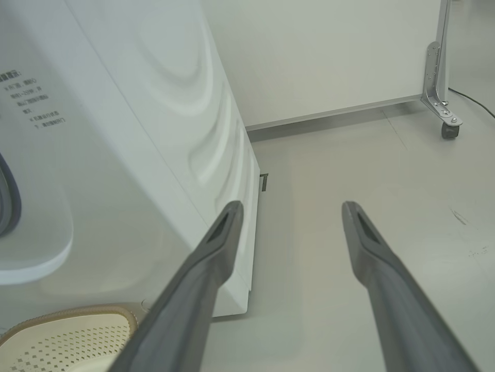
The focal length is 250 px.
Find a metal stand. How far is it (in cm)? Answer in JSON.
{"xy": [430, 98], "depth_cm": 79.9}
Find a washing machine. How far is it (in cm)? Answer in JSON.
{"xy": [104, 163], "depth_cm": 22.5}
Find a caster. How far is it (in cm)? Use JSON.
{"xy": [448, 130], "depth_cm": 70.2}
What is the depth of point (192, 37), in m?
0.438
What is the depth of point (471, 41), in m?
1.246
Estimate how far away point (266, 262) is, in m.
0.567
